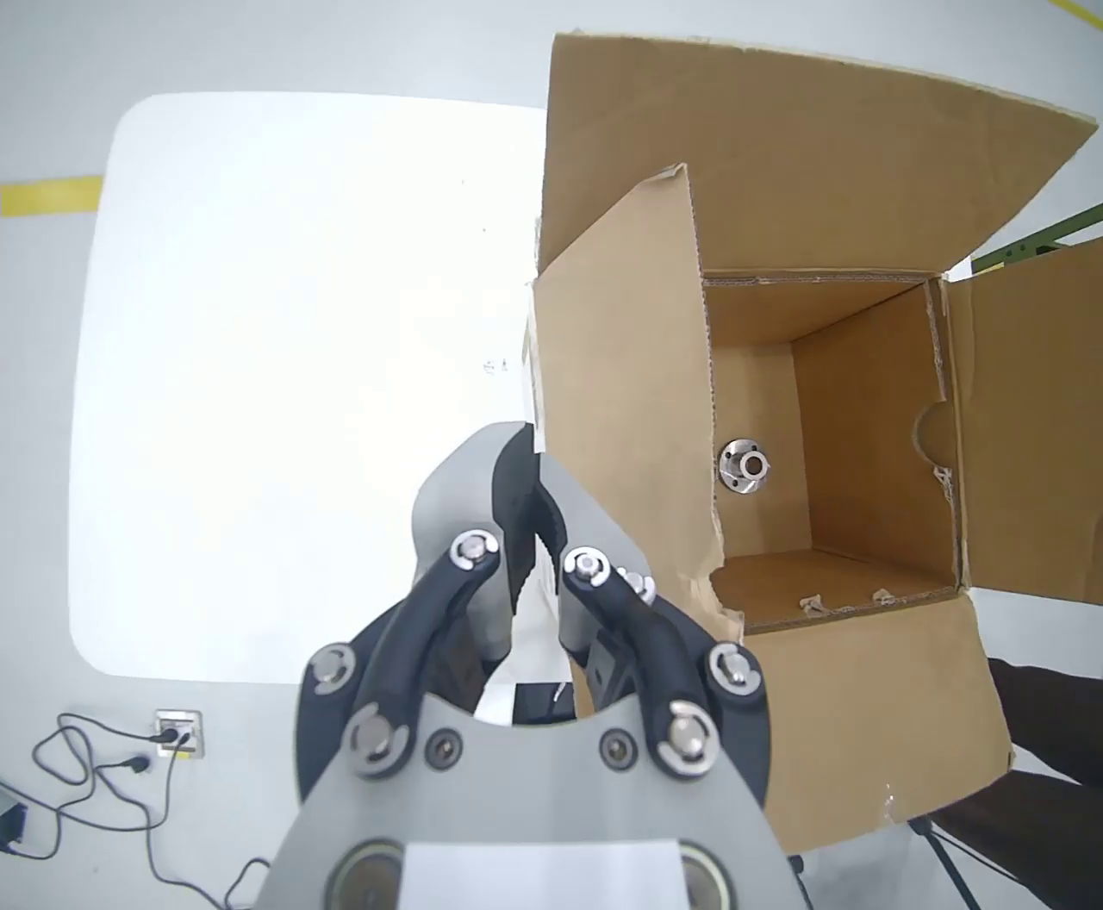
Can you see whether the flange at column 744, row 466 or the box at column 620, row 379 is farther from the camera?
The flange.
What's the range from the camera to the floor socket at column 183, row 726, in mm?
It's about 892 millimeters away.
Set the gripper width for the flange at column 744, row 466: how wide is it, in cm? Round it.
5 centimeters, roughly.
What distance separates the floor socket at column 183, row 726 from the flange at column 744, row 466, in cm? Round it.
Approximately 130 centimeters.
